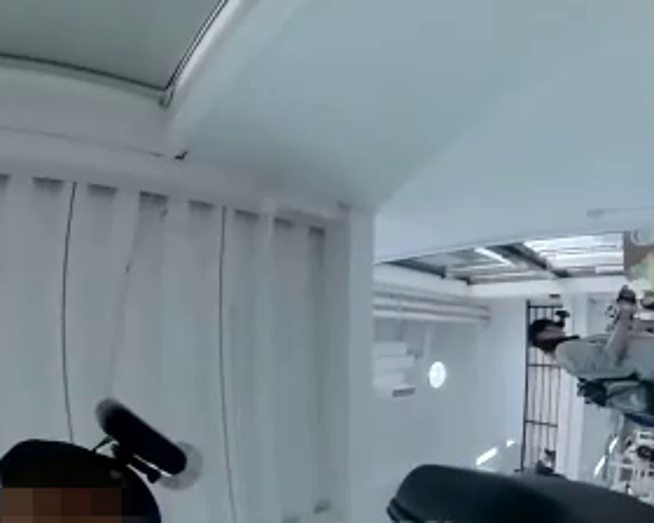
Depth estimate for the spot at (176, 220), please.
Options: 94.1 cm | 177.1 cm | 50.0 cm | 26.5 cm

177.1 cm

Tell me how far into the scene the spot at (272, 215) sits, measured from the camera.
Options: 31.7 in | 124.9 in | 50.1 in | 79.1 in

79.1 in

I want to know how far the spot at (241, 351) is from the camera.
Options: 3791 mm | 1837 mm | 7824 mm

1837 mm

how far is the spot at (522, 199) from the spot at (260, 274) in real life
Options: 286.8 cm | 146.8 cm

146.8 cm

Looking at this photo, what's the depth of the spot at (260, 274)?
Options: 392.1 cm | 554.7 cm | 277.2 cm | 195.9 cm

195.9 cm

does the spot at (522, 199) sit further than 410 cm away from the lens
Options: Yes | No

No

